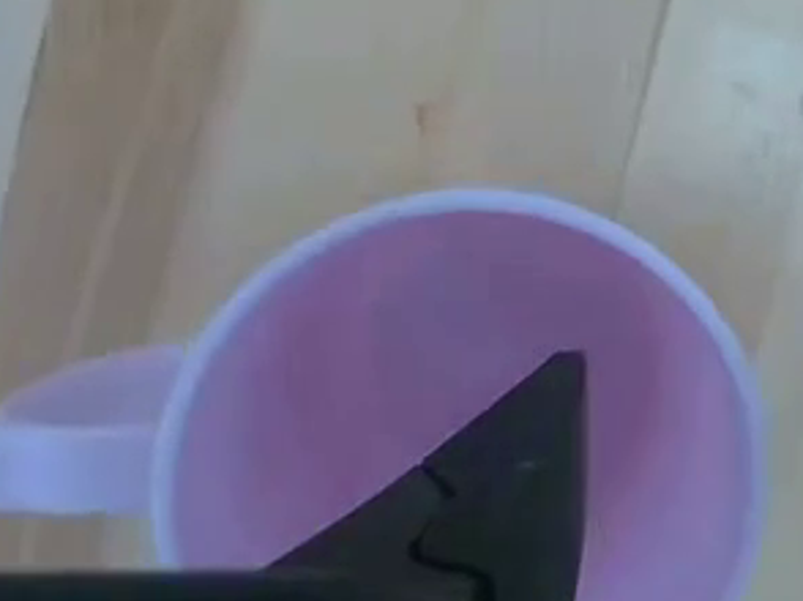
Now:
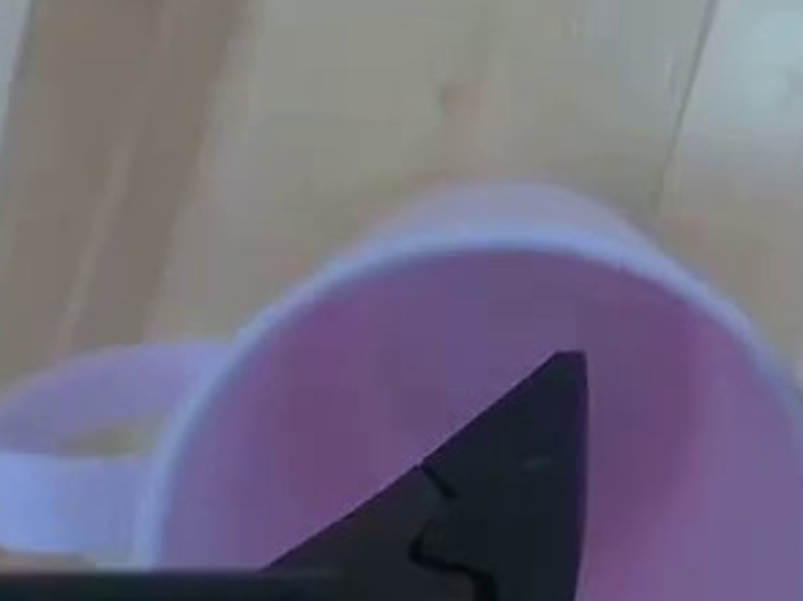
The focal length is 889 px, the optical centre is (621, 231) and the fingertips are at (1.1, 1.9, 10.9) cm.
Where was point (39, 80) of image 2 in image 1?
[48, 112]
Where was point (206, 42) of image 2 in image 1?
[201, 69]
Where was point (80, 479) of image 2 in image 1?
[100, 445]
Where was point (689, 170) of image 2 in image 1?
[647, 176]
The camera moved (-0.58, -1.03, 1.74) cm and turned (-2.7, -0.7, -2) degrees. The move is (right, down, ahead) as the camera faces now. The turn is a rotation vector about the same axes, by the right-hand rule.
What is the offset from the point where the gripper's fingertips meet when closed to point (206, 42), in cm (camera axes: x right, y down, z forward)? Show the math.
In image 1: (201, 69)
Lens distortion: small
Without the rotation = (201, 69) rotated by (2.7, 0.7, 2) degrees = (217, 12)
Shift in y = 12 - 42 = -30 px
Pixels from centre = 12 - 231 = -219 px
Depth = (focal length * move down - pixels from centre * move ahead) / shift = (889 * (-1.03) - (-219) * 1.74) / (-30) = (-915.67 - (-381.06)) / (-30) = -534.61 / (-30) = 17.8 cm
Right of the camera = (x - centre x) * depth / focal length = (206 - 621) * 17.8 / 889 = -8.3 cm
Down from the camera = (y - centre y) * depth / focal length = (42 - 231) * 17.8 / 889 = -3.8 cm
Offset = (right, down, depth) - fingertips = (-8.3, -3.8, 17.8) - (1.1, 1.9, 10.9) = (-9.4, -5.7, 6.9) cm
Between the fingers? no
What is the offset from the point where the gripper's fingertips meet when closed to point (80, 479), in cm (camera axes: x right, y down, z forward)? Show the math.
In image 1: (100, 445)
Lens distortion: small
Without the rotation = (100, 445) rotated by (2.7, 0.7, 2) degrees = (113, 382)
Shift in y = 382 - 479 = -97 px
Pixels from centre = 382 - 231 = 151 px
Depth = (focal length * move down - pixels from centre * move ahead) / shift = (889 * (-1.03) - 151 * 1.74) / (-97) = (-915.67 - 262.74) / (-97) = -1178.41 / (-97) = 12.1 cm
Right of the camera = (x - centre x) * depth / focal length = (80 - 621) * 12.1 / 889 = -7.4 cm
Down from the camera = (y - centre y) * depth / focal length = (479 - 231) * 12.1 / 889 = 3.4 cm
Offset = (right, down, depth) - fingertips = (-7.4, 3.4, 12.1) - (1.1, 1.9, 10.9) = (-8.5, 1.5, 1.2) cm
Between the fingers? no
